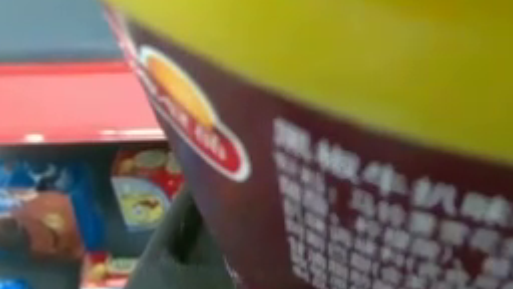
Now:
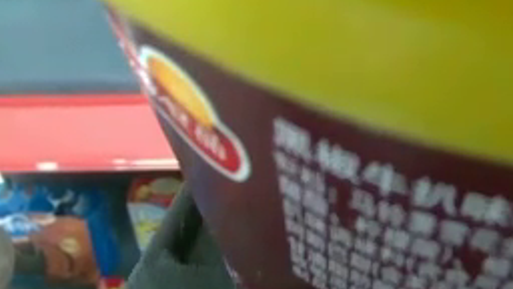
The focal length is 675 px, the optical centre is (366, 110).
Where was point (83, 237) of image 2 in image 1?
[66, 212]
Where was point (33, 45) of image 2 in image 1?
[1, 12]
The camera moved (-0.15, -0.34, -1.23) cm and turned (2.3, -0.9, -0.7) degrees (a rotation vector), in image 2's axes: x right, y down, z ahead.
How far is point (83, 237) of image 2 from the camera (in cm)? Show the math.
Match in image 1: (66, 212)
Lens distortion: small
Without the rotation = (66, 212) rotated by (-2.3, 0.9, 0.7) degrees = (75, 235)
Shift in x = 75 - 83 = -8 px, too small to triangulate
Depth: about 63.2 cm
